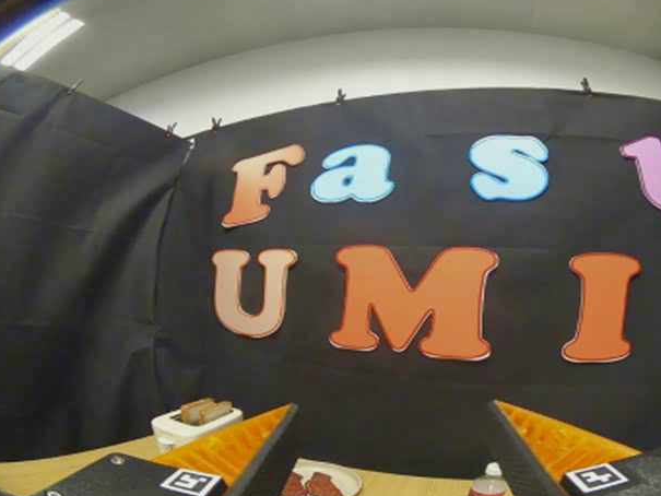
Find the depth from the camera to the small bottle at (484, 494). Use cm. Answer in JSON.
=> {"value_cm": 42.6}
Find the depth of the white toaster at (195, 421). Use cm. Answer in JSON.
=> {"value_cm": 66.9}
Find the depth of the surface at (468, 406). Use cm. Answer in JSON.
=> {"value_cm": 61.3}
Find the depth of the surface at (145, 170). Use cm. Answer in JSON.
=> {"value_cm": 106.3}
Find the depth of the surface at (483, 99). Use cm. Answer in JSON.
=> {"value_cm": 74.8}
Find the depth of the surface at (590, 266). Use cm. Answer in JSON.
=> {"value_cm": 57.1}
